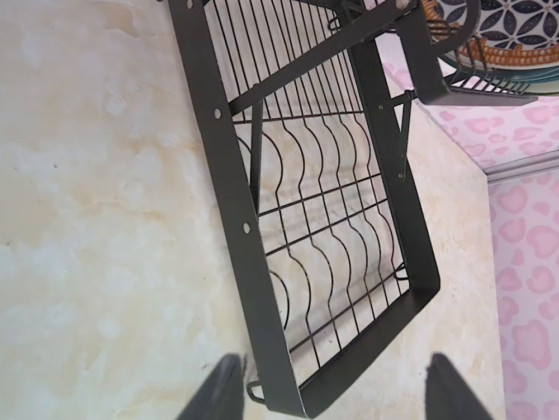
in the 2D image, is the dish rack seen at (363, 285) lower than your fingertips No.
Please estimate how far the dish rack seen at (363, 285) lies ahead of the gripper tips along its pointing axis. 30.7 cm.
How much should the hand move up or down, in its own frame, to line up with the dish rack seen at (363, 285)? Down by 27.1 cm.
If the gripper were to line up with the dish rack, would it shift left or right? Right.
